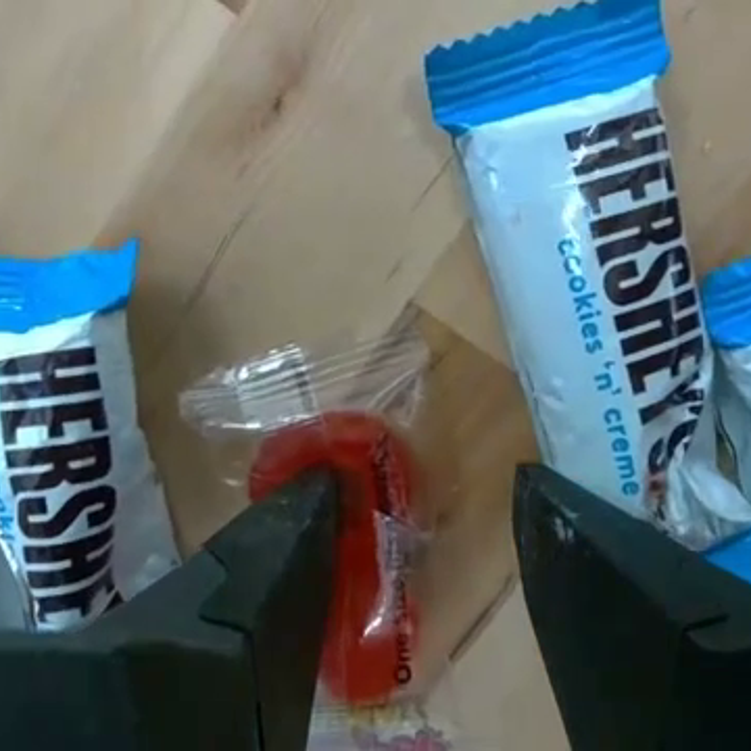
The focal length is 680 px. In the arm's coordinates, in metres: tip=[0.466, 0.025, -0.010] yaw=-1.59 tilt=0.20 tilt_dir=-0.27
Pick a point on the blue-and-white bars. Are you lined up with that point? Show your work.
Blue-and-white bars: pixel (585, 232)
Where the gripper would land: (432, 499)
Error right in the picture ~ 0.018 m
Error up in the picture ~ 0.041 m
Picture right, in the arm's axes = (cos(yaw), sin(yaw)) = (cos(-1.59), sin(-1.59)) = (-0.019, -1.000)
Picture up, in the arm's axes = (-sin(yaw), cos(yaw)) = (1.000, -0.019)
Move = error right * picture right + error up * picture up = 0.018 * (-0.019, -1.000) + 0.041 * (1.000, -0.019) = (0.041, -0.019) m
Goal = tip + move = (0.466, 0.025) + (0.041, -0.019) = (0.507, 0.006) m
Length of the move = sqrt(0.041**2 + (-0.019)**2) = 0.045 m
Lined up (within 0.02 m)? 0.045 >= 0.02, so no
